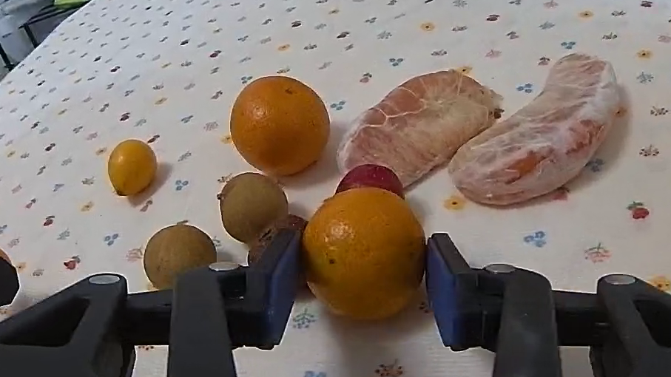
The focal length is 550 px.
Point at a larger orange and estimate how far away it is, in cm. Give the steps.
Pixel: (278, 115)
Edge pixels: (234, 103), (324, 148)
Size in the image = √((324 − 234)² + (148 − 103)²) = 101 px
True size ≈ 4.1 cm
Distance from the camera = focal length × true size / size in the image = 550 × 4.1 / 101 = 22.3 cm
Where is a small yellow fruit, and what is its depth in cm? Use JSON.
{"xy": [130, 162], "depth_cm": 24.0}
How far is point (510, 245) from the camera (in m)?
0.17
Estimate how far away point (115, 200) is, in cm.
24.6
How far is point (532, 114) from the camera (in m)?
0.20
